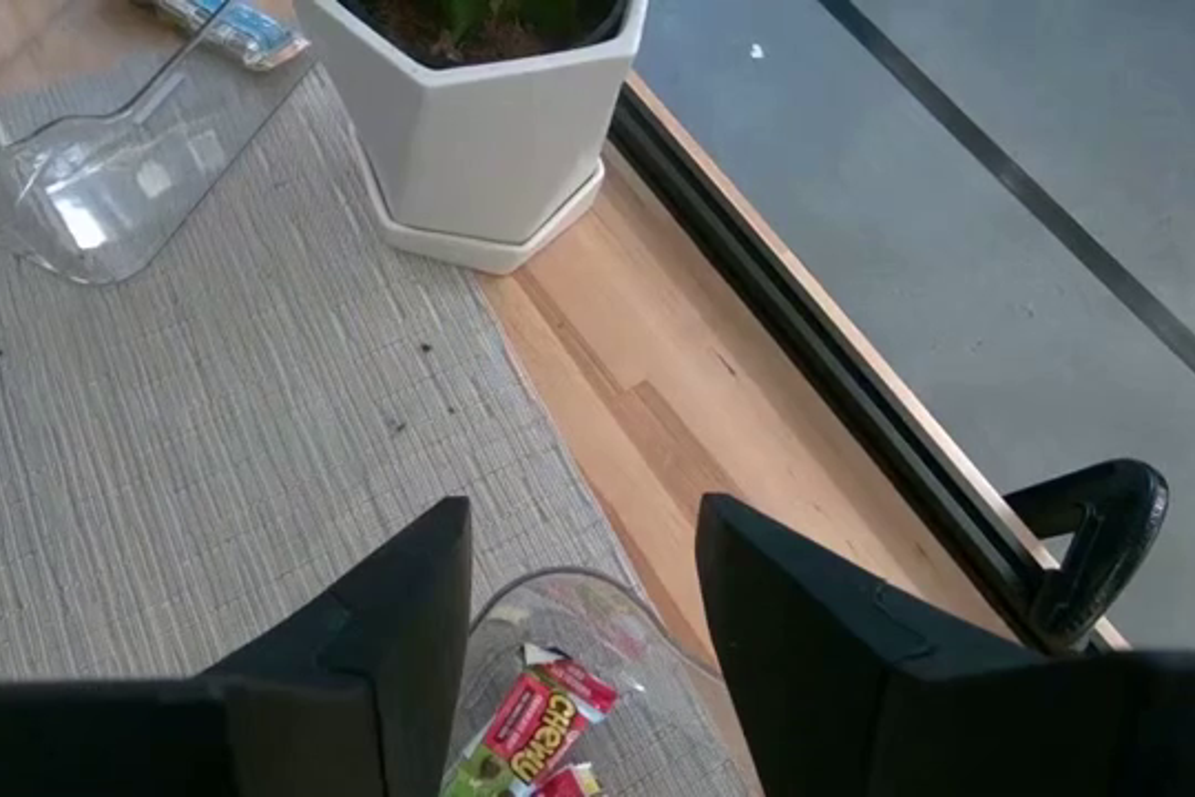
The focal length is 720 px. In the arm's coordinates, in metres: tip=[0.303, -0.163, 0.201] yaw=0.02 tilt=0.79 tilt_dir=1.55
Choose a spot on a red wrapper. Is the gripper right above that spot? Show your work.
Red wrapper: pixel (538, 720)
Spot straight below the gripper: (520, 654)
Error right in the picture ≈ 0.005 m
Error up in the picture ≈ -0.025 m
Picture right, in the arm's axes = (cos(yaw), sin(yaw)) = (cos(0.02), sin(0.02)) = (1.000, 0.020)
Picture up, in the arm's axes = (-sin(yaw), cos(yaw)) = (-0.020, 1.000)
Move = error right * picture right + error up * picture up = 0.005 * (1.000, 0.020) + (-0.025) * (-0.020, 1.000) = (0.005, -0.025) m
Goal = tip + move = (0.303, -0.163) + (0.005, -0.025) = (0.308, -0.188) m
Distance to move = sqrt(0.005^2 + (-0.025)^2) = 0.025 m
Lined up (within 0.02 m)? 0.025 >= 0.02, so no
